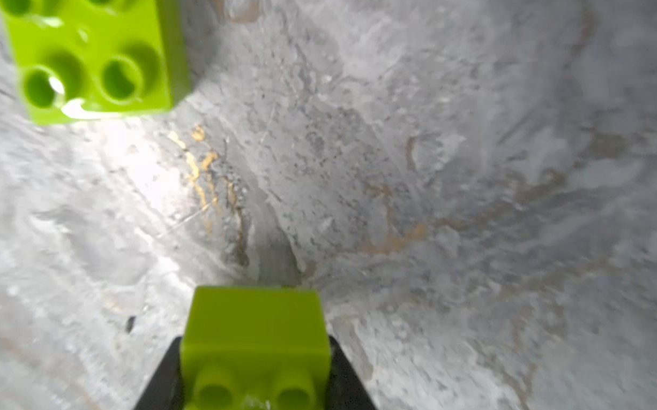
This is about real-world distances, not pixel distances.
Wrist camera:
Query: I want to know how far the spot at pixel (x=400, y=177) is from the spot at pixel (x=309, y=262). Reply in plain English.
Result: Close to 1.3 in.
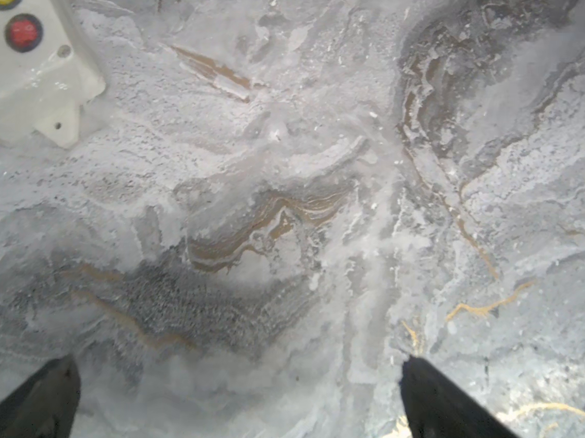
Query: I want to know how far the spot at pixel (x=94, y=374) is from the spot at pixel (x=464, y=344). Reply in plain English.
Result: Close to 6.4 in.
